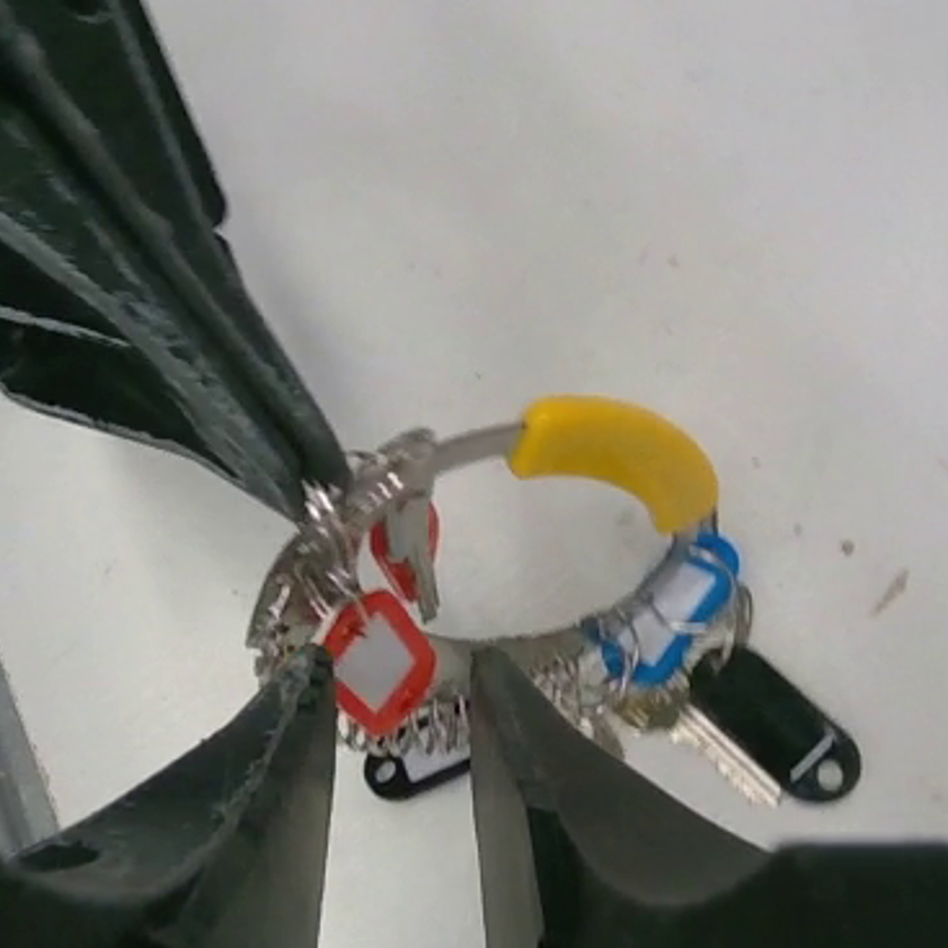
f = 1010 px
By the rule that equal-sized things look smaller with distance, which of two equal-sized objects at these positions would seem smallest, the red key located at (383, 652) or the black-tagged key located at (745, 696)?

the black-tagged key

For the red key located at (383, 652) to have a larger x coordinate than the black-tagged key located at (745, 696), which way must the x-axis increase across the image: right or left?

left

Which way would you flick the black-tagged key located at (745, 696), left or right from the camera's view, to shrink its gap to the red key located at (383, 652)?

left

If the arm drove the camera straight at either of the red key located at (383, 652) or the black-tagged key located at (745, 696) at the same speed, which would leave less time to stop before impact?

the red key

